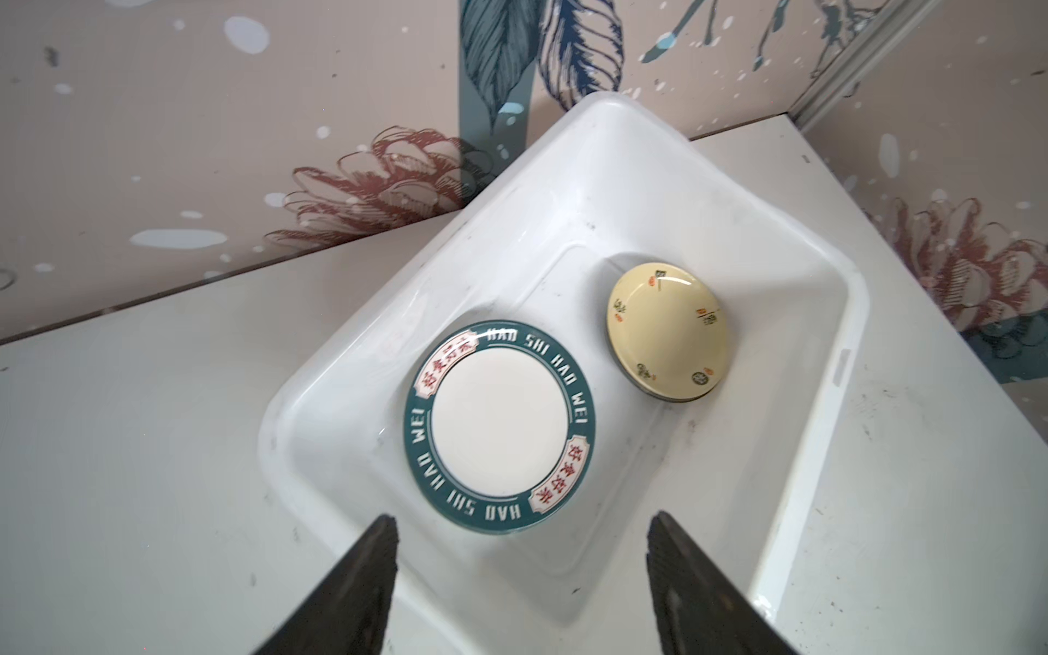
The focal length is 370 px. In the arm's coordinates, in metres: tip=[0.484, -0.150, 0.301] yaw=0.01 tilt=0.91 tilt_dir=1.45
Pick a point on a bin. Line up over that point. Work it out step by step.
Bin: at (624, 170)
Spot straight below the gripper: (468, 509)
Error right in the image ≈ 0.151 m
Error up in the image ≈ 0.318 m
Image right, in the arm's axes = (cos(yaw), sin(yaw)) = (cos(0.01), sin(0.01)) = (1.000, 0.010)
Image up, in the arm's axes = (-sin(yaw), cos(yaw)) = (-0.010, 1.000)
Move = error right × image right + error up × image up = 0.151 × (1.000, 0.010) + 0.318 × (-0.010, 1.000) = (0.148, 0.320) m
Target = tip + move = (0.484, -0.150) + (0.148, 0.320) = (0.632, 0.170) m
Length of the move = √(0.148² + 0.320²) = 0.353 m
Lined up before the move (within 0.02 m)? 0.353 ≥ 0.02, so no
